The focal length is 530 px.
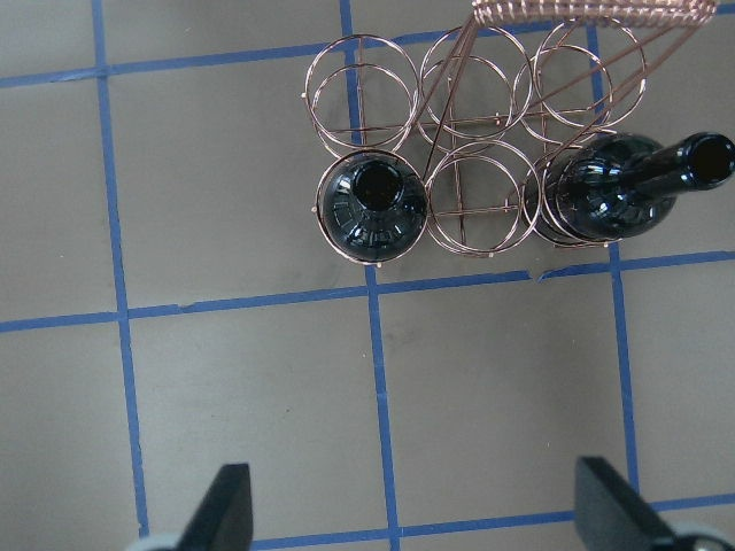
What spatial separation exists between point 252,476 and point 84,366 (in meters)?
0.197

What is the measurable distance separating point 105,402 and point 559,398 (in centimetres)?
44.6

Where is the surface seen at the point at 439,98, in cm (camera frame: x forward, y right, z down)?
(51.7, 6.3, -17.0)

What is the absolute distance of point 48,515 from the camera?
1.713ft

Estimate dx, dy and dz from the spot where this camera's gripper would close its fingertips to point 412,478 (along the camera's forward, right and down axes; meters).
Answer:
(0.361, 0.027, 0.142)

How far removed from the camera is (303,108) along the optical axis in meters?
0.518

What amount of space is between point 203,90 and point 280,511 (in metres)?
0.420

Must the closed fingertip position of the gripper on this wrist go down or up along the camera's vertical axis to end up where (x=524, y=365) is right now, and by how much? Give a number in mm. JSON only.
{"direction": "down", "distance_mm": 31}

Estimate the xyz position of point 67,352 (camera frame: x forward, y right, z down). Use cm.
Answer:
(52.0, -30.2, 8.0)

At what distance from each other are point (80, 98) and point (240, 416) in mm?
349

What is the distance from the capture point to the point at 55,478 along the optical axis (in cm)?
52.2

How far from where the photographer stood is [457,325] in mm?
518

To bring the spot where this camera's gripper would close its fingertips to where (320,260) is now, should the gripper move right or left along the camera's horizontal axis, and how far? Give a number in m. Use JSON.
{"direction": "left", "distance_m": 0.063}

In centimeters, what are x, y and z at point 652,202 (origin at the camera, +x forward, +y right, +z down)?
(32.6, 17.1, -4.3)

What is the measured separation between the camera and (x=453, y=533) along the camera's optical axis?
521 mm

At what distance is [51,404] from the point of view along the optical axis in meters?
0.521

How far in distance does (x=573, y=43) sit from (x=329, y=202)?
32.8 cm

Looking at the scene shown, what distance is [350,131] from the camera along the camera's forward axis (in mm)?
516

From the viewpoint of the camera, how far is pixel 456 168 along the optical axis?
0.514 meters

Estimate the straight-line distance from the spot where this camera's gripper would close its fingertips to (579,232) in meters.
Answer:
0.287

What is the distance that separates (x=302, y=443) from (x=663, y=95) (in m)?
0.490

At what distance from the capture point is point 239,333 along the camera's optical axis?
52.0 centimetres
